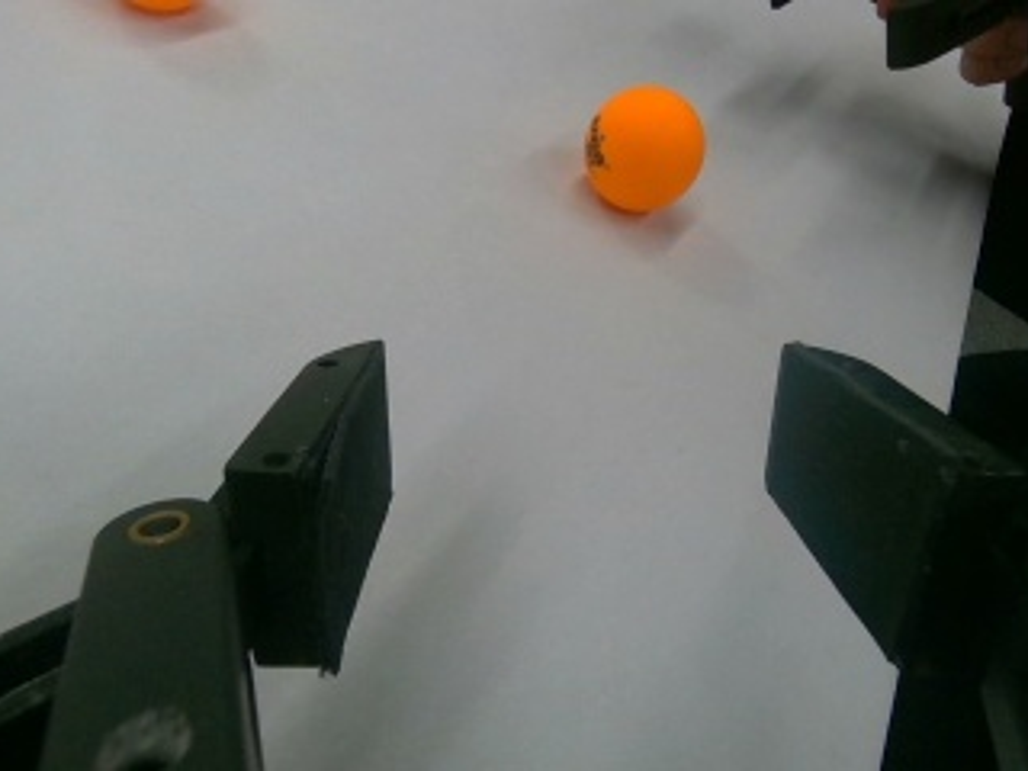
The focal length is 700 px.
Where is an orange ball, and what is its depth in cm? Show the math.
Position in the image: (644, 136)
Opposite edges: (644, 88), (644, 210)
Apparent size = 210 − 88 = 122 px
Real size ≈ 3.9 cm
Distance = focal length × real size / apparent size = 700 × 3.9 / 122 = 22.4 cm
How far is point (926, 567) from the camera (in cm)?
7.2
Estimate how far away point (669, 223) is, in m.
0.25
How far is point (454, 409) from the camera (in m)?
0.17
